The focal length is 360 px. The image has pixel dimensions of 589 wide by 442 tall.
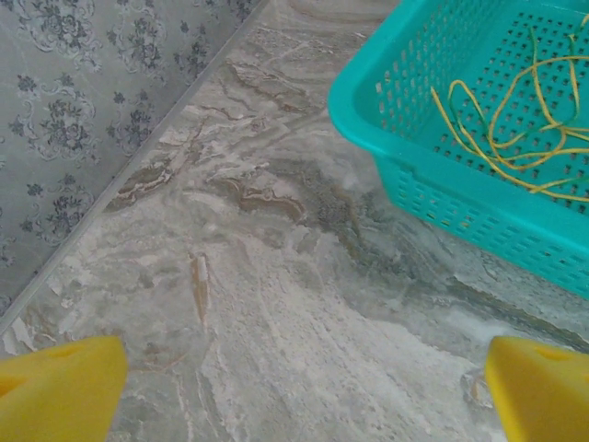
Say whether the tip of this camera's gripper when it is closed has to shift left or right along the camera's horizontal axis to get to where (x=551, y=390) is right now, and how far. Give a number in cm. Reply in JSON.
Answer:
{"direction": "right", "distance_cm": 4.9}

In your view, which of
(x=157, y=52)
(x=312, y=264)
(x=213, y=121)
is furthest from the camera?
(x=157, y=52)

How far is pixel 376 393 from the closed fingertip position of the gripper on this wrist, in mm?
146

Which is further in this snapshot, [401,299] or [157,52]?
[157,52]

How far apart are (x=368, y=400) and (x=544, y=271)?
13.3 cm

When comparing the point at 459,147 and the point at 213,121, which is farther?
the point at 213,121

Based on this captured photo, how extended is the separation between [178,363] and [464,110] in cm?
29.6

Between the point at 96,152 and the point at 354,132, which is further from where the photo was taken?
the point at 96,152

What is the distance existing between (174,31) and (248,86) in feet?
0.381

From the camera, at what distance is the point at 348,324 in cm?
23.5

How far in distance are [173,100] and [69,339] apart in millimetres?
281

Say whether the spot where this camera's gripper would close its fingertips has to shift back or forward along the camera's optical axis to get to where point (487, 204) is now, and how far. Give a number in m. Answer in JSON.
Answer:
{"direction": "forward", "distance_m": 0.058}

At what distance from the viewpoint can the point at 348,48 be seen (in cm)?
36.6

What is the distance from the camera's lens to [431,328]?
22.9cm

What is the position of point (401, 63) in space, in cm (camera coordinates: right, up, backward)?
(6.4, 9.8, -22.3)

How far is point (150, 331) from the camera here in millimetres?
247

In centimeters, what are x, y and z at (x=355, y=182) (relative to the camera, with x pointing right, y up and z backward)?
(4.5, 3.1, -28.7)

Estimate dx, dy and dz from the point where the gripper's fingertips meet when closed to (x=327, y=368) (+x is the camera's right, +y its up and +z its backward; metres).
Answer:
(0.016, -0.056, -0.131)

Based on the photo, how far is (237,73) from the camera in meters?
0.365

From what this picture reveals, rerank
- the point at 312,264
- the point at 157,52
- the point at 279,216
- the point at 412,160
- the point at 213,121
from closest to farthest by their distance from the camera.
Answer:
the point at 412,160
the point at 312,264
the point at 279,216
the point at 213,121
the point at 157,52

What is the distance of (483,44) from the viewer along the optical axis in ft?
1.093

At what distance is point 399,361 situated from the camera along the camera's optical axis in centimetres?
22.1

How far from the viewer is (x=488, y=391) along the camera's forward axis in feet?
0.683

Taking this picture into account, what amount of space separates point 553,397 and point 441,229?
0.654ft

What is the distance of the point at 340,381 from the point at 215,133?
0.233 meters

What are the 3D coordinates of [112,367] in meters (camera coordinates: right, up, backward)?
(-0.047, -0.037, -0.090)

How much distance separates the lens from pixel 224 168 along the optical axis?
12.12 inches
